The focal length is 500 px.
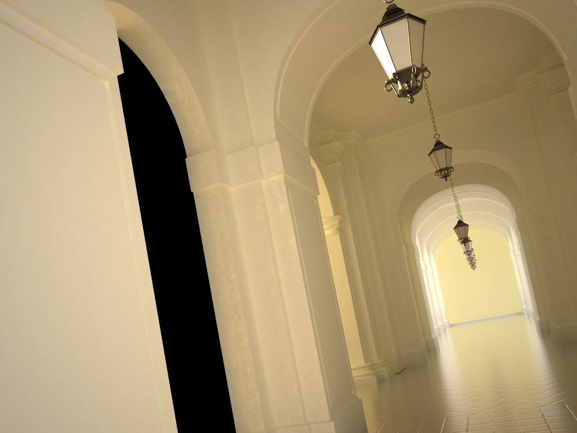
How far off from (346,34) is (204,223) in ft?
11.1

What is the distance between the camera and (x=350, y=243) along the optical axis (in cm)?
1301

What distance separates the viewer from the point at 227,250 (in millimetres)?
6237

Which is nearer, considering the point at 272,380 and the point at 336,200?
the point at 272,380

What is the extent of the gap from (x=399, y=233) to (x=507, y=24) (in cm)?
671

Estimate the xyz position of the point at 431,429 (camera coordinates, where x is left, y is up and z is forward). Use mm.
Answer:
(-1866, -2739, 6161)

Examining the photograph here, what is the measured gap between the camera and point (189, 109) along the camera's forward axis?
655cm

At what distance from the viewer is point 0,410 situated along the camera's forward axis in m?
2.09

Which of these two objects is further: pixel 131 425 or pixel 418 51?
pixel 418 51

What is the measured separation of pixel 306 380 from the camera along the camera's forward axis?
6022mm

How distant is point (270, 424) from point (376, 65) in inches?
305

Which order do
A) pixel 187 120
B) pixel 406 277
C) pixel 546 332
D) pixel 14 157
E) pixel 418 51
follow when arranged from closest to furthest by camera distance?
pixel 14 157, pixel 418 51, pixel 187 120, pixel 406 277, pixel 546 332

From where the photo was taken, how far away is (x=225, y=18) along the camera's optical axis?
23.2 feet

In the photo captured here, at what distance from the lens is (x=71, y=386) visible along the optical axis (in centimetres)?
247

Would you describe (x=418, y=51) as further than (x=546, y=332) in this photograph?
No

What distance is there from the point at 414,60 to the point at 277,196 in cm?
262

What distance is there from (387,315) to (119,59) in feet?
35.5

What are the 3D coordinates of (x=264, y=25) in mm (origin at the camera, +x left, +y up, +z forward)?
(306, 2429, 6953)

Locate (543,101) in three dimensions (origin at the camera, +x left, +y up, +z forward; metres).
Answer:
(-6.12, 2.72, 12.60)

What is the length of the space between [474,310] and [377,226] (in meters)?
26.9

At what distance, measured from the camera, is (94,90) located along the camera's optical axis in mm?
3403

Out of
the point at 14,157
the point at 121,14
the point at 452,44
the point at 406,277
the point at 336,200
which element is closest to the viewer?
the point at 14,157

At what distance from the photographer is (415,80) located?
4418 mm
